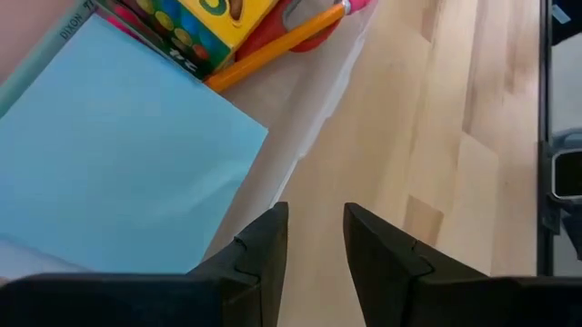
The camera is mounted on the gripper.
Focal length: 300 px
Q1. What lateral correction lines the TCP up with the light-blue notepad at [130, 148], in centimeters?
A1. 7.1 to the left

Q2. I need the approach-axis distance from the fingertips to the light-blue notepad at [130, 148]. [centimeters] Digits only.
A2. 0.9

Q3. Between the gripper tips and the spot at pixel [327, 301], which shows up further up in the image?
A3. the gripper tips

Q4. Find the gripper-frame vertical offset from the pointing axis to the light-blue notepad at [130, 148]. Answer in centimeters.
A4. 2.4 up

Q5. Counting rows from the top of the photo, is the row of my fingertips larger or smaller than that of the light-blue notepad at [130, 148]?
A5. larger

